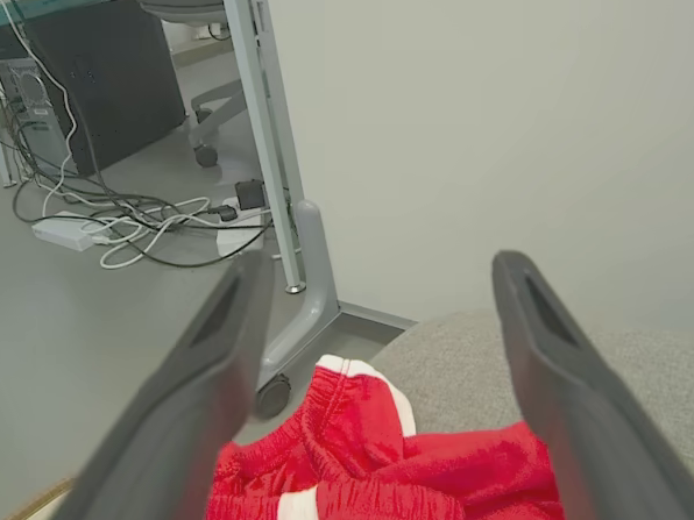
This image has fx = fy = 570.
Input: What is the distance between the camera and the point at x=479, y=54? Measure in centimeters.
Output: 55.8 centimeters or so.
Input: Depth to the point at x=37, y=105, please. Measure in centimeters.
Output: Around 160.8 centimeters.
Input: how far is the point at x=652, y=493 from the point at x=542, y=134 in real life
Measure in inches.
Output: About 21.7 inches.
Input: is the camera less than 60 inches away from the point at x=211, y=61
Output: No
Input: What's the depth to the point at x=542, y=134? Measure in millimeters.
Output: Looks like 562 millimeters.
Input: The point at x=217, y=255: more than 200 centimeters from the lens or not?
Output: No
